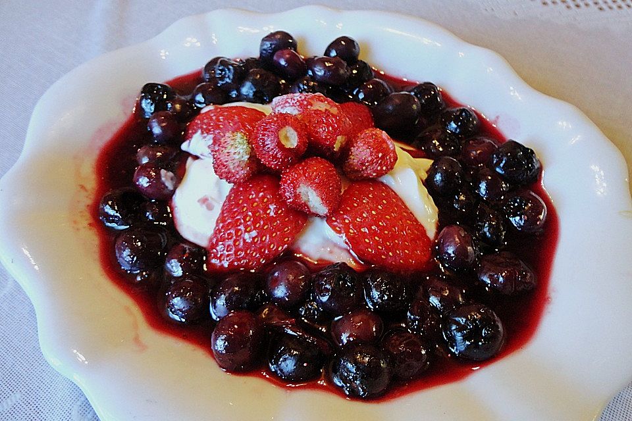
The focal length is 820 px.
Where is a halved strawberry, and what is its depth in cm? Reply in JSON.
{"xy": [381, 227], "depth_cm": 20.2}
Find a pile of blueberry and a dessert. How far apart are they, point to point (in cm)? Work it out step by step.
Pile of blueberry: at (336, 295), depth ≈ 18.9 cm
Dessert: at (324, 222), depth ≈ 20.6 cm
Difference across the image ≈ 1.7 cm
Depth difference = 20.6 − 18.9 = 1.7 cm
Distance = √(difference across the image² + depth difference²) = √(1.7² + 1.7²) = 2.4 cm
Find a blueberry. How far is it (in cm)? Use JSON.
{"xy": [361, 371], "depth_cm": 17.6}
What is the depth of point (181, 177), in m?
0.219
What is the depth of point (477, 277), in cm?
20.0
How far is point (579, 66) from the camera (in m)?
0.278
